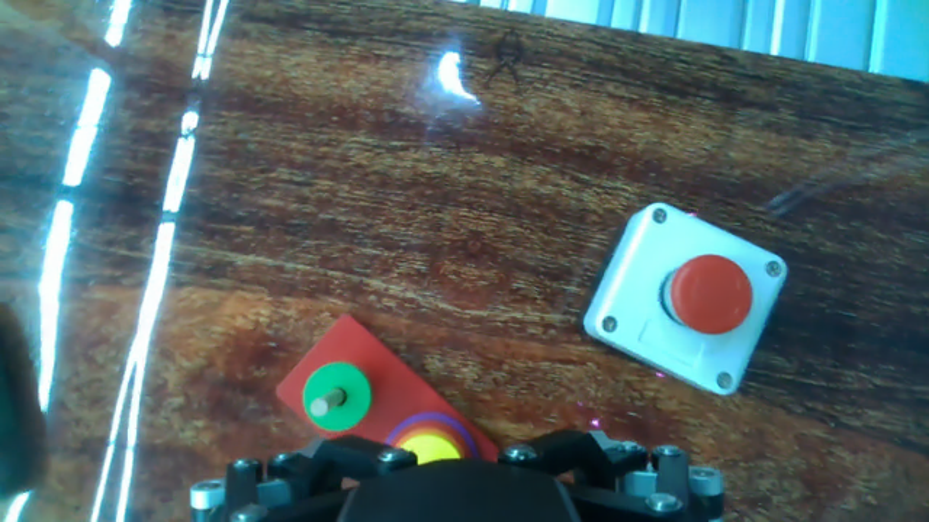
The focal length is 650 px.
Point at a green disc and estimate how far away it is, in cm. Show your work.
Location: (337, 376)
Edges: (313, 373), (360, 419)
Span in the image = sqrt((360 - 313)**2 + (419 - 373)**2) = 66 px
Actual span ~ 3.2 cm
Distance from the camera = focal length * actual span / span in the image = 650 * 3.2 / 66 = 31.5 cm
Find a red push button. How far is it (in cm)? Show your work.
Location: (711, 284)
Edges: (668, 294), (751, 294)
Span in the image = 751 - 668 = 83 px
Actual span ~ 3.4 cm
Distance from the camera = focal length * actual span / span in the image = 650 * 3.4 / 83 = 26.6 cm
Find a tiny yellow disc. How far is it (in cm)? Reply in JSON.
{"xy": [427, 447], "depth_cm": 32.4}
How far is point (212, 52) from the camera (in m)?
0.388
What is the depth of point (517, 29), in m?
0.388
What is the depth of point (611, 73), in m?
0.385
